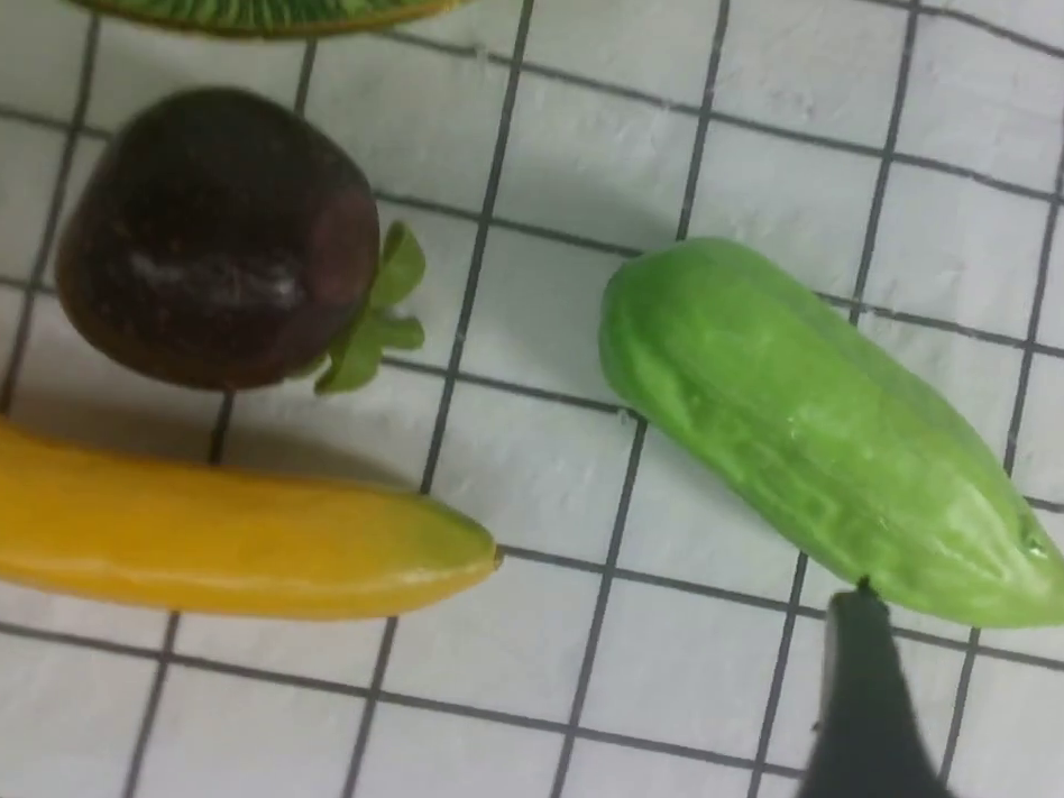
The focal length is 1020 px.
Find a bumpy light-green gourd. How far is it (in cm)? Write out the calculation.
Location: (826, 433)
Edge pixels: (617, 270), (1063, 626)
Apparent size = √((1063 − 617)² + (626 − 270)²) = 571 px
Real size ≈ 12.7 cm
Distance from the camera = focal length × real size / apparent size = 1020 × 12.7 / 571 = 22.7 cm
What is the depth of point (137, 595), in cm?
21.0
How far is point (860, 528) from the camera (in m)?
0.217
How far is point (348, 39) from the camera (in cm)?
24.9
